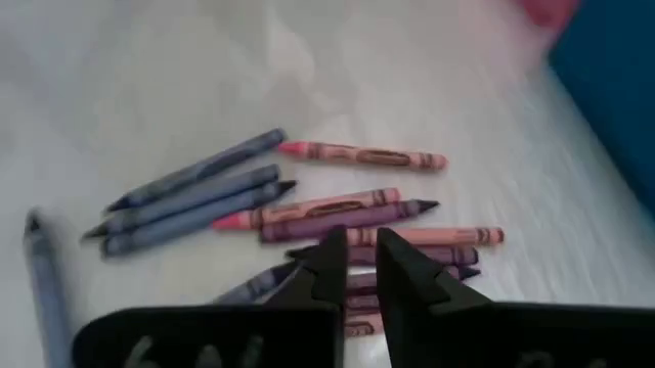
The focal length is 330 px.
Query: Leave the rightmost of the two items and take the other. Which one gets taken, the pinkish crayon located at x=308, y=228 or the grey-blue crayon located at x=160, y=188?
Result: the grey-blue crayon
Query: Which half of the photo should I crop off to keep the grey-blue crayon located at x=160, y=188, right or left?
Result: right
